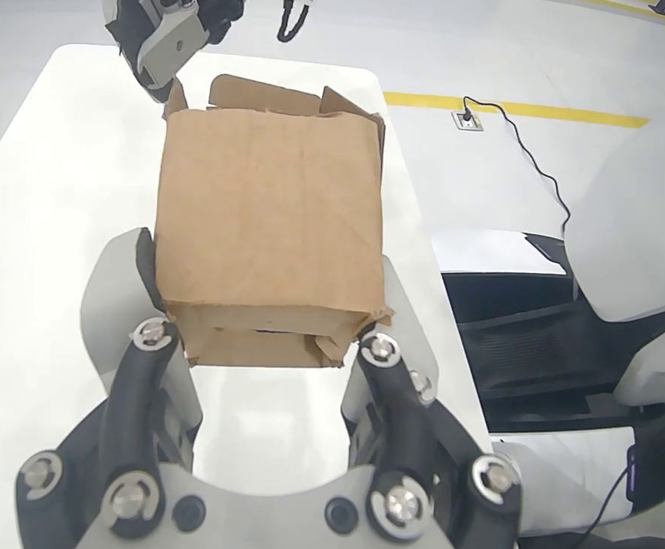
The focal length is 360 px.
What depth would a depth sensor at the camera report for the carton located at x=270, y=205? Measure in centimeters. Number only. 11.3
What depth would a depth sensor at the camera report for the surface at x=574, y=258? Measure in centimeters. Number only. 50.5
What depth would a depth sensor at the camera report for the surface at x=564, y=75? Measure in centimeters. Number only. 211.7
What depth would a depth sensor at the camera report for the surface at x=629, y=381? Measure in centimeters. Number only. 60.1
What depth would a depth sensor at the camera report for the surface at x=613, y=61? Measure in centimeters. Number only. 232.6
